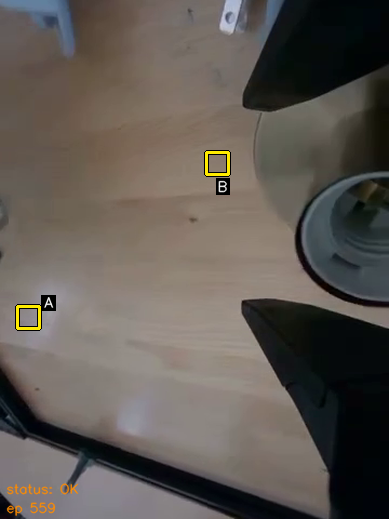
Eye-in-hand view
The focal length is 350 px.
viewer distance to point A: 35cm
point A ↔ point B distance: 27cm
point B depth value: 17cm
